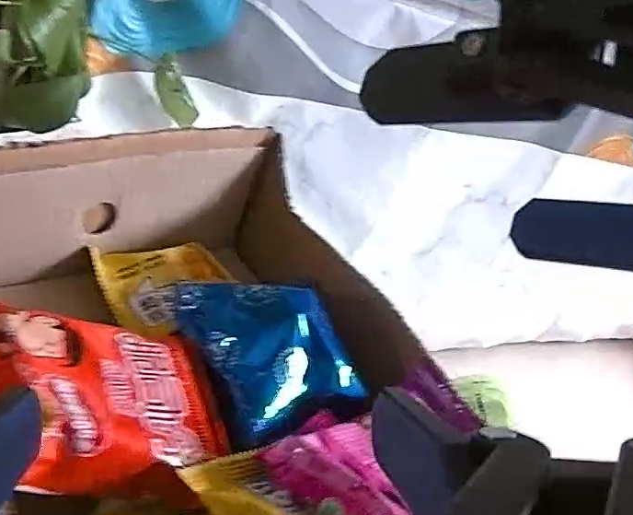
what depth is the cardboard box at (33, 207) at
Its depth is about 29.3 centimetres.
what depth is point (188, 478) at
Its depth is about 21.9 centimetres.
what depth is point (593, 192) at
Its depth is about 74.0 centimetres.
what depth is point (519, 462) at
Its depth is about 9.4 centimetres.
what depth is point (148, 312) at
Its depth is about 32.3 centimetres.
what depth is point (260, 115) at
Its depth is about 52.6 centimetres.
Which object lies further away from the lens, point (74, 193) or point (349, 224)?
Point (349, 224) is further away.
